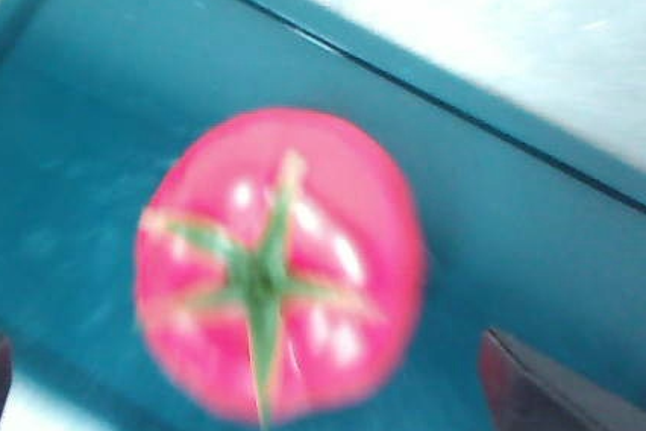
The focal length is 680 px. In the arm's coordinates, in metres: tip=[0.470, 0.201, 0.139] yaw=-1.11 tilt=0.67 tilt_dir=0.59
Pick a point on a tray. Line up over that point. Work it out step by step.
Tray: pixel (21, 129)
Going straight down, the gripper lands at: (262, 362)
Error right in the image ≈ -0.087 m
Error up in the image ≈ 0.080 m
Image right, in the arm's axes = (cos(yaw), sin(yaw)) = (cos(-1.11), sin(-1.11)) = (0.445, -0.896)
Image up, in the arm's axes = (-sin(yaw), cos(yaw)) = (0.896, 0.445)
Move = error right × image right + error up × image up = -0.087 × (0.445, -0.896) + 0.080 × (0.896, 0.445) = (0.033, 0.114) m
New position = tip + move = (0.470, 0.201) + (0.033, 0.114) = (0.503, 0.315) m
Length of the move = √(0.033² + 0.114²) = 0.119 m
Lined up already (within 0.02 m)? 0.119 ≥ 0.02, so no
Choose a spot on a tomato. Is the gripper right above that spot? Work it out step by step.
Tomato: pixel (275, 264)
Going straight down, the gripper lands at: (262, 362)
Error right in the image ≈ 0.003 m
Error up in the image ≈ 0.021 m
Image right, in the arm's axes = (cos(yaw), sin(yaw)) = (cos(-1.11), sin(-1.11)) = (0.445, -0.896)
Image up, in the arm's axes = (-sin(yaw), cos(yaw)) = (0.896, 0.445)
Move = error right × image right + error up × image up = 0.003 × (0.445, -0.896) + 0.021 × (0.896, 0.445) = (0.020, 0.007) m
New position = tip + move = (0.470, 0.201) + (0.020, 0.007) = (0.490, 0.208) m
Length of the move = √(0.020² + 0.007²) = 0.021 m
Lined up (within 0.02 m)? 0.021 ≥ 0.02, so no
